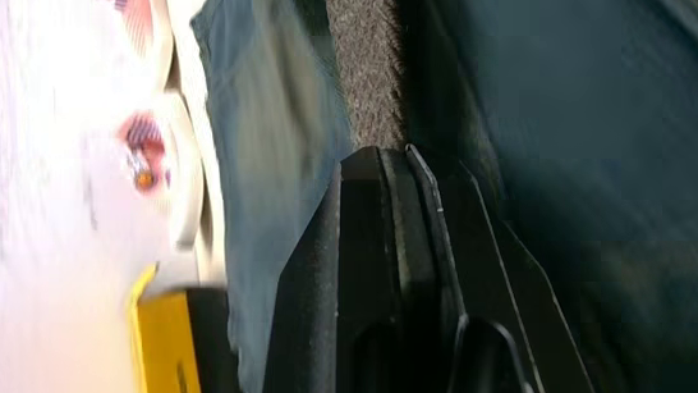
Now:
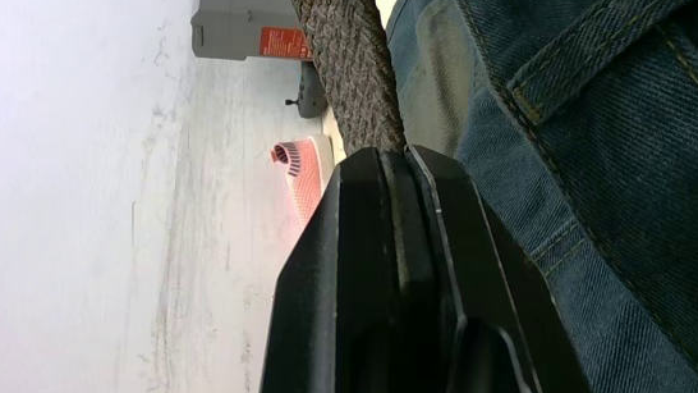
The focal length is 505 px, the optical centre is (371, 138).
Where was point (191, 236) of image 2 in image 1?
[5, 80]
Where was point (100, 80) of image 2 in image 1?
out of view
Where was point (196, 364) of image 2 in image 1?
[32, 209]
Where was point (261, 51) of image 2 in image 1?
out of view
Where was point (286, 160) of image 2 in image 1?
out of view
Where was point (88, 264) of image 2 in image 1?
out of view
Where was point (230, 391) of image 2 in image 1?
[75, 230]
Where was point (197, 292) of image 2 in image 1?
[22, 138]
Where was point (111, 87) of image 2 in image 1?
out of view
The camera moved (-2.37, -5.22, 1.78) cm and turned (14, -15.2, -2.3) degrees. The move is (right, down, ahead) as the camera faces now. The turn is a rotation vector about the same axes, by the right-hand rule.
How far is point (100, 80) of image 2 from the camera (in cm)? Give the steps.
Same point in image 1: out of view, so can't triangulate
Depth ~ 70.3 cm
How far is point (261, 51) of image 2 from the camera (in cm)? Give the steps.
Same point in image 1: out of view, so can't triangulate
Depth ~ 64.3 cm
